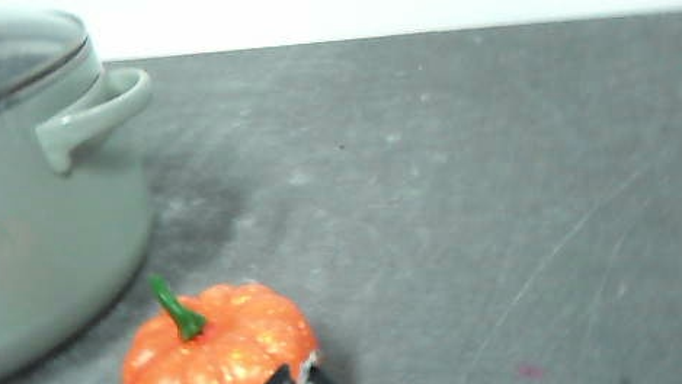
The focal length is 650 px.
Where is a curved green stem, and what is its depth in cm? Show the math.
Position in the image: (188, 320)
Edges: (151, 286), (198, 333)
Size in pixels = √((198 - 151)² + (333 - 286)²) = 66 px
Real size ≈ 2.8 cm
Depth = focal length × real size / size in pixels = 650 × 2.8 / 66 = 27.6 cm
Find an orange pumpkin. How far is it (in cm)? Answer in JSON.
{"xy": [201, 358], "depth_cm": 25.4}
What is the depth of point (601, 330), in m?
0.302
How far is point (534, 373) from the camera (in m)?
0.287
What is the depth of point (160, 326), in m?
0.274
